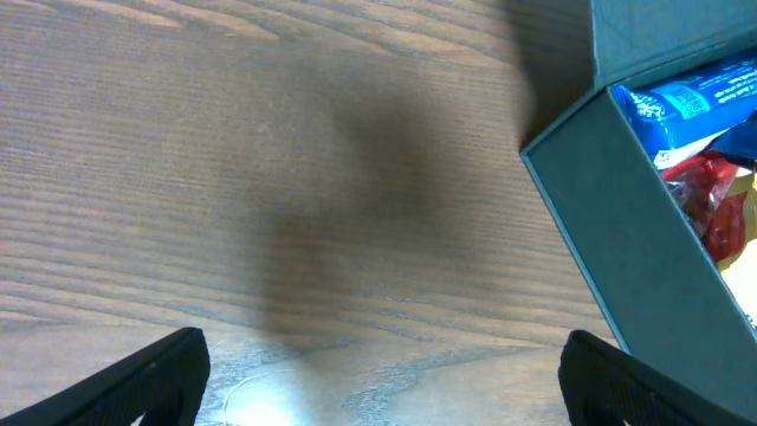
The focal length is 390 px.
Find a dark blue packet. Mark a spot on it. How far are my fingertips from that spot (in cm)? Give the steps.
Where the fingertips would meet: pixel (377, 349), depth ≈ 9.5 cm
Dark blue packet: pixel (677, 111), depth ≈ 18.7 cm
Forward = object depth − fingertip depth = 18.7 − 9.5 = 9.2 cm
Right of the fingertips ≈ 14.7 cm
Down from the fingertips ≈ -8.4 cm
Total distance = √(forward² + right² + down²) = √(9.2² + 14.7² + (-8.4)²) = 19.3 cm
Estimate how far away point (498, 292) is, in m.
0.225
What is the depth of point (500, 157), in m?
0.246
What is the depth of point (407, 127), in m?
0.243
